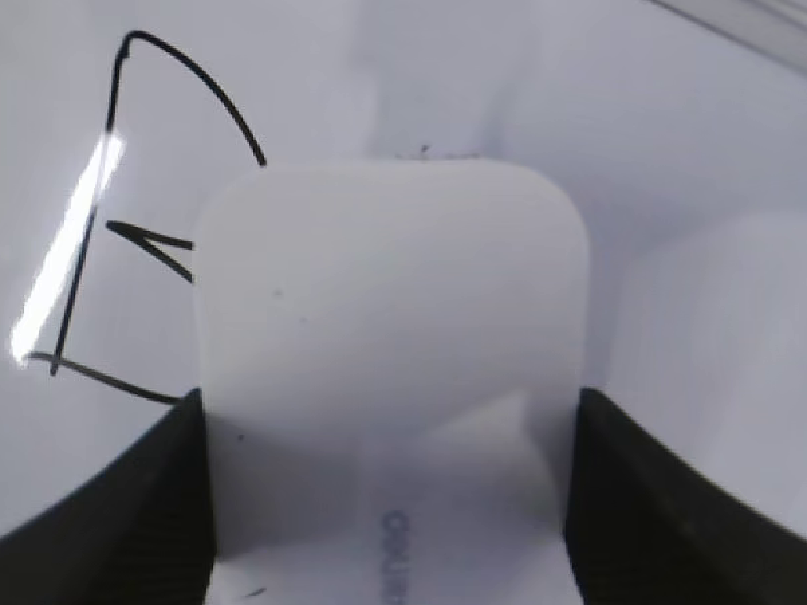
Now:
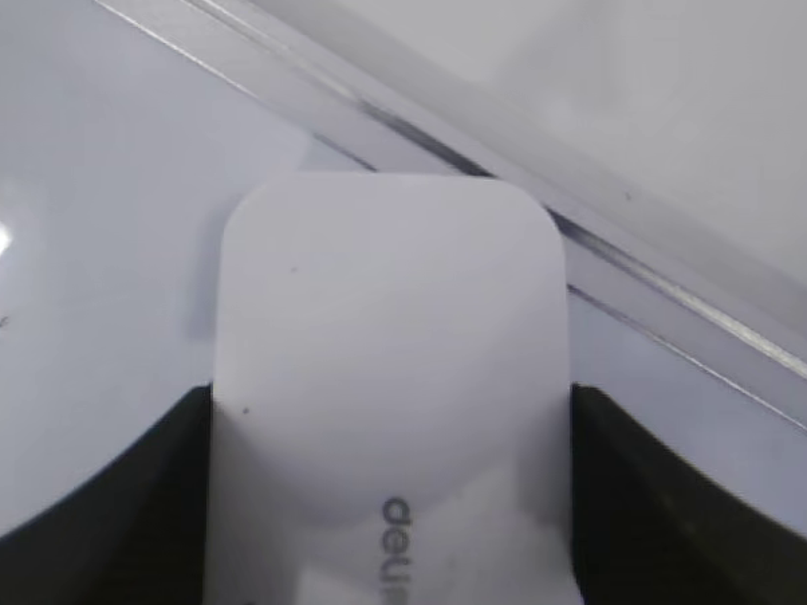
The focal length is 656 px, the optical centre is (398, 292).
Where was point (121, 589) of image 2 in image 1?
on the gripper
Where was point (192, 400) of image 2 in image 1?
on the gripper
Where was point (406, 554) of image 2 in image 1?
moved
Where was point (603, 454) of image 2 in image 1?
on the gripper
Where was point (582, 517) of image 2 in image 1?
on the gripper
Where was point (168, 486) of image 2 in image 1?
on the gripper
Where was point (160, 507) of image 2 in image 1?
on the gripper
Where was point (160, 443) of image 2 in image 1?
on the gripper
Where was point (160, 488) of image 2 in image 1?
on the gripper
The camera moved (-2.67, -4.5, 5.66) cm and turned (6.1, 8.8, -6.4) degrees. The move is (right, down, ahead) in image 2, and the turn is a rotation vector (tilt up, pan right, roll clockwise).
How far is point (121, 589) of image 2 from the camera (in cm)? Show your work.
Match in image 1: it moves with the camera, so can't triangulate
Depth ≈ 7.1 cm
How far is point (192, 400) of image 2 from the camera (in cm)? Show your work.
Match in image 1: it moves with the camera, so can't triangulate
Depth ≈ 10.7 cm
